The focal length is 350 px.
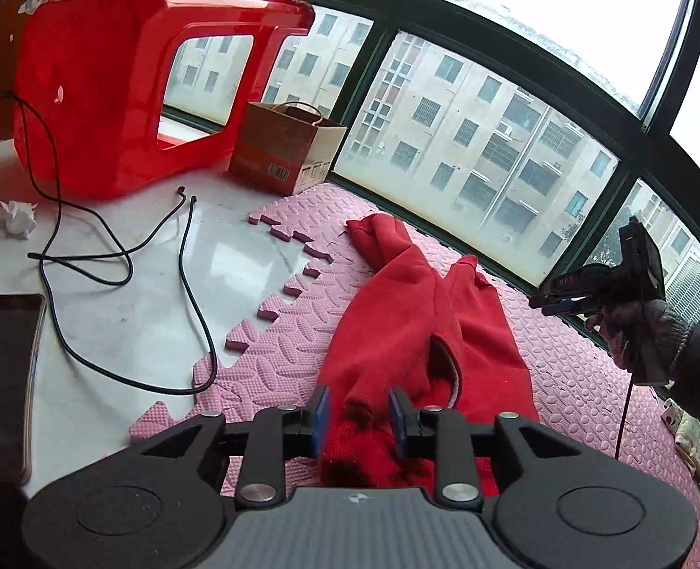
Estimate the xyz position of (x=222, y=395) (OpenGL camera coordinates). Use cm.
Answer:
(-9.3, -7.8, -22.8)

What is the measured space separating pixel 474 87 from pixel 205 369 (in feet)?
2.344

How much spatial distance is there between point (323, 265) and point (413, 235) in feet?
0.951

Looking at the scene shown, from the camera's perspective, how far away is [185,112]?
0.811 meters

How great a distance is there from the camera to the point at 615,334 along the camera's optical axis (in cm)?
29.9

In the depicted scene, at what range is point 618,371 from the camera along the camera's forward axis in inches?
24.69

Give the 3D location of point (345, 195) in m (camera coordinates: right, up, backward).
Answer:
(-0.011, 0.186, -0.707)

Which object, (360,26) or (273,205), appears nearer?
(273,205)

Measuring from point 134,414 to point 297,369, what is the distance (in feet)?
0.453

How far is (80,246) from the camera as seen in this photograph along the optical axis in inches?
11.31

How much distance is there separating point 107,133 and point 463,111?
654mm

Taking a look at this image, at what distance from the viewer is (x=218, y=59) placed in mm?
729

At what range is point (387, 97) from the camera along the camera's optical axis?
68.2 centimetres

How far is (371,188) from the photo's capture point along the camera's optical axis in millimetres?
783

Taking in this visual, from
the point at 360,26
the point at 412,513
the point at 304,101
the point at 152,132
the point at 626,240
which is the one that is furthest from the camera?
the point at 304,101

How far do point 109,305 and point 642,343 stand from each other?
526mm

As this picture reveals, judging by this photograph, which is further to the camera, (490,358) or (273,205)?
(273,205)

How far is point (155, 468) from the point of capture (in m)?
0.059

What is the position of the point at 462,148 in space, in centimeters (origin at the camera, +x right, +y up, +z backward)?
(24.1, 29.8, -68.3)

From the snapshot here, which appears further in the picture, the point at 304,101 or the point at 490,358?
the point at 304,101

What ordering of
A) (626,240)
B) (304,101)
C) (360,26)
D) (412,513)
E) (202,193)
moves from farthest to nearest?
(304,101) → (360,26) → (202,193) → (626,240) → (412,513)

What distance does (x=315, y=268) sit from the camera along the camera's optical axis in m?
0.430

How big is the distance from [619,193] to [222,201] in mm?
774
